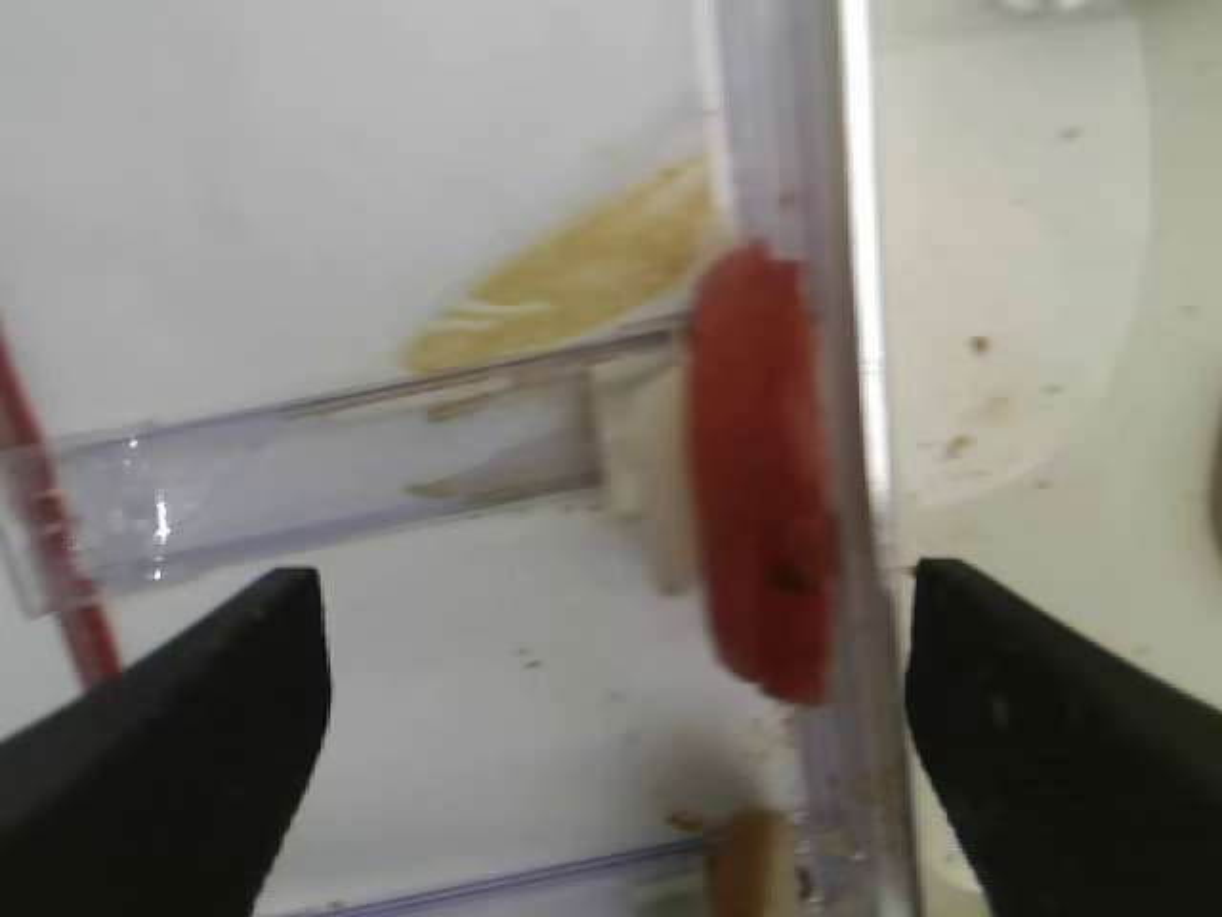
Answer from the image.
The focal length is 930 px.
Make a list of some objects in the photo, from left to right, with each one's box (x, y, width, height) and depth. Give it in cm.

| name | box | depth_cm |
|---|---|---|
| clear plastic tray | [0, 0, 920, 917] | 20.1 |
| red stick | [0, 331, 122, 357] | 22.4 |
| yellow food piece | [401, 157, 319, 216] | 20.1 |
| red plastic object | [687, 245, 151, 460] | 15.9 |
| brown food piece | [708, 810, 94, 107] | 19.6 |

